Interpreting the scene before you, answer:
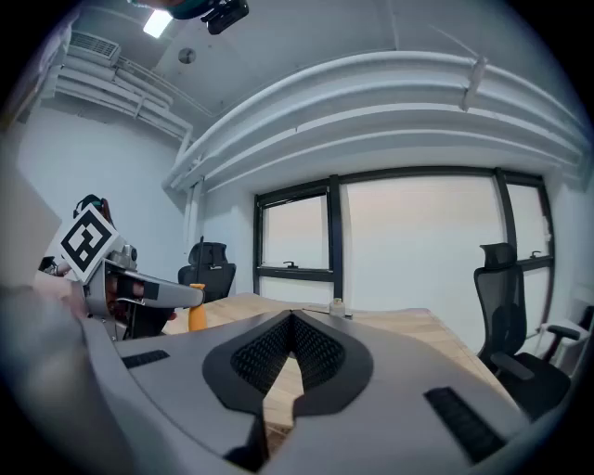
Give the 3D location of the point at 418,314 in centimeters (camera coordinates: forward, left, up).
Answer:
(52.8, -62.5, -38.3)

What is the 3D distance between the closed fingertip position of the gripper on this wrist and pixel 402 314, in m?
0.800

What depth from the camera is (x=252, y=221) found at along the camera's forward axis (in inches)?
58.26

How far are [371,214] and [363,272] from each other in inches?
18.86

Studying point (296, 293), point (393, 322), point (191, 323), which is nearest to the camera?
point (191, 323)

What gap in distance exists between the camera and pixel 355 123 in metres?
0.779

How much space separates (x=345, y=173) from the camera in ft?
3.732

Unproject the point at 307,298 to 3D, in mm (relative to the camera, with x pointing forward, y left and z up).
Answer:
(1235, -111, -548)

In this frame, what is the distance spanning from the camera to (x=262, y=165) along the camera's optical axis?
4.049ft

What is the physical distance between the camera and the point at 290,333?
9.9cm

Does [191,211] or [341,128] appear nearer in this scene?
[341,128]

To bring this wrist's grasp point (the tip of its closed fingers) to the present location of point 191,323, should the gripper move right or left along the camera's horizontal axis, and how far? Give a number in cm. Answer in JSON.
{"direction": "left", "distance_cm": 13.8}

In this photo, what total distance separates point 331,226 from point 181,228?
1.879 meters

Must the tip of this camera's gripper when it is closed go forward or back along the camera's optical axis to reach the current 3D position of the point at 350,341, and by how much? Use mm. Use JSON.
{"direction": "back", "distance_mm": 45}

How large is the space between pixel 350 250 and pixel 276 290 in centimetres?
83.7

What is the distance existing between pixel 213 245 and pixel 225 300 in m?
0.412

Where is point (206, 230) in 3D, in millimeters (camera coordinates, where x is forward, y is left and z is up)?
(1572, 1107, 105)

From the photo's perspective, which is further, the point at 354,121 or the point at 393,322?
the point at 354,121

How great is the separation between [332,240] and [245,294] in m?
0.844

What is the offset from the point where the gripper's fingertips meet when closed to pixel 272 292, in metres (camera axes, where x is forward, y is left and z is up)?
(1.299, 0.236, -0.511)

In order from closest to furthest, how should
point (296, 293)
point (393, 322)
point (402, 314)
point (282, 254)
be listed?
point (393, 322), point (402, 314), point (296, 293), point (282, 254)

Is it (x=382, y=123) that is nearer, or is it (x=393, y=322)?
(x=393, y=322)

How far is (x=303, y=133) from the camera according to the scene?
899 mm

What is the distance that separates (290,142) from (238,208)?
2.553 feet

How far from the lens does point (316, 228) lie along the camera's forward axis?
1.261 meters

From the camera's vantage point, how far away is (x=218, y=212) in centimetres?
147.2

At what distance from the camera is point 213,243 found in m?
0.938
